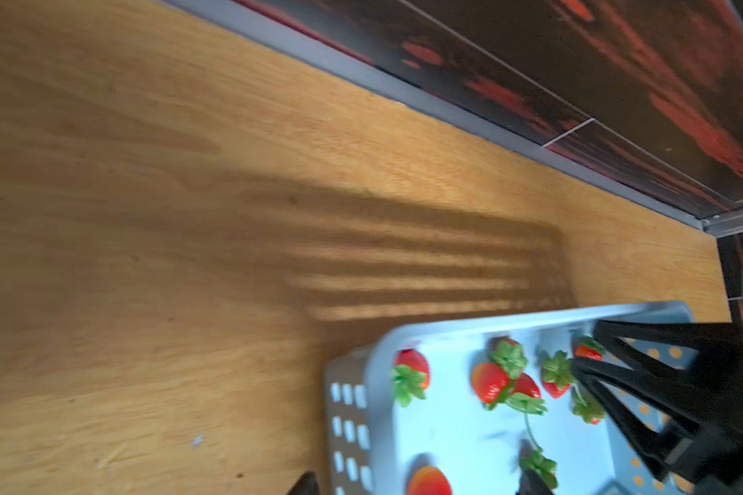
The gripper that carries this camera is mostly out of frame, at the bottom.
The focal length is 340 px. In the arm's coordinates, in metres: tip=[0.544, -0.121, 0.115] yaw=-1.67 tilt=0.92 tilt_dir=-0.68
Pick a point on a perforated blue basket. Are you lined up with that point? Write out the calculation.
Perforated blue basket: pixel (350, 459)
Spot straight below the gripper: (407, 483)
Offset right in the picture ≈ 0.018 m (as if seen from straight overhead; perspective puts the point's pixel left of the landing spot)
Offset up in the picture ≈ -0.006 m (as if seen from straight overhead; perspective puts the point's pixel above the landing spot)
Picture right, in the arm's axes = (cos(yaw), sin(yaw)) = (cos(-1.67), sin(-1.67)) = (-0.099, -0.995)
Picture up, in the arm's axes = (-sin(yaw), cos(yaw)) = (0.995, -0.099)
Move = offset right × picture right + offset up × picture up = 0.018 × (-0.099, -0.995) + (-0.006) × (0.995, -0.099) = (-0.008, -0.017) m
Target = tip + move = (0.544, -0.121) + (-0.008, -0.017) = (0.536, -0.138) m
Length of the move = √((-0.008)² + (-0.017)²) = 0.019 m
Lined up (within 0.02 m)? 0.019 < 0.02, so yes
